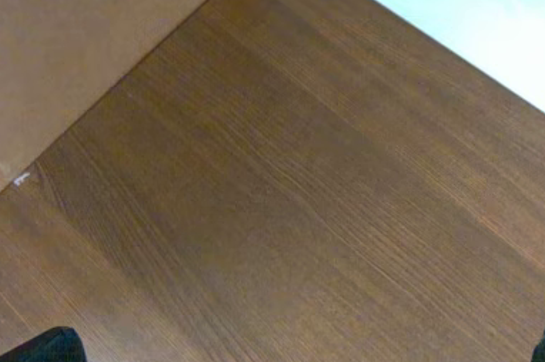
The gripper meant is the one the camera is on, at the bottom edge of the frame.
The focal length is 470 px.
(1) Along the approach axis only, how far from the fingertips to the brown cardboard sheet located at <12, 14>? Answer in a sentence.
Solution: In the gripper's forward direction, the gap from the tips to the brown cardboard sheet located at <12, 14> measures 13.6 inches.
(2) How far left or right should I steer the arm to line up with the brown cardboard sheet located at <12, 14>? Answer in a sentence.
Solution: I need to move sideways to line up with the brown cardboard sheet located at <12, 14>, and the move is 10.3 inches left.
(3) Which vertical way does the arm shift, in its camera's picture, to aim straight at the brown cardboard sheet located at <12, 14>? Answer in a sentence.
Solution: The gripper, to aim squarely at the brown cardboard sheet located at <12, 14>, must move in the image up.
